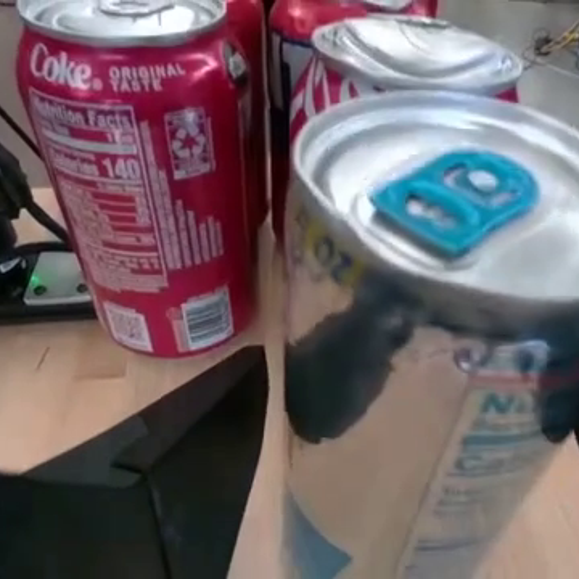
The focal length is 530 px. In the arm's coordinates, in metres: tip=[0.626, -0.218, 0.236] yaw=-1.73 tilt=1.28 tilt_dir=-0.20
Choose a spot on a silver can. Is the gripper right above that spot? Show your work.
Silver can: pixel (455, 306)
Where the gripper would land: below the image
Error right in the image ≈ -0.004 m
Error up in the image ≈ -0.022 m, ignoring height (the point only appears above the landing spot because of the viewpoint)
Image right, in the arm's axes = (cos(yaw), sin(yaw)) = (cos(-1.73), sin(-1.73)) = (-0.159, -0.987)
Image up, in the arm's axes = (-sin(yaw), cos(yaw)) = (0.987, -0.159)
Move = error right * image right + error up * image up = -0.004 * (-0.159, -0.987) + (-0.022) * (0.987, -0.159) = (-0.021, 0.007) m
Goal = tip + move = (0.626, -0.218) + (-0.021, 0.007) = (0.605, -0.211) m
Distance to move = sqrt((-0.021)^2 + 0.007^2) = 0.022 m
Lined up (within 0.02 m)? 0.022 >= 0.02, so no
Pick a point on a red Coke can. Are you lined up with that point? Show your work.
Red Coke can: pixel (142, 177)
Where the gripper would land: below the image
Error right in the image ≈ -0.079 m
Error up in the image ≈ 0.066 m
Image right, in the arm's axes = (cos(yaw), sin(yaw)) = (cos(-1.73), sin(-1.73)) = (-0.159, -0.987)
Image up, in the arm's axes = (-sin(yaw), cos(yaw)) = (0.987, -0.159)
Move = error right * image right + error up * image up = -0.079 * (-0.159, -0.987) + 0.066 * (0.987, -0.159) = (0.078, 0.067) m
Goal = tip + move = (0.626, -0.218) + (0.078, 0.067) = (0.704, -0.151) m
Distance to move = sqrt(0.078^2 + 0.067^2) = 0.103 m
Lined up (within 0.02 m)? 0.103 >= 0.02, so no
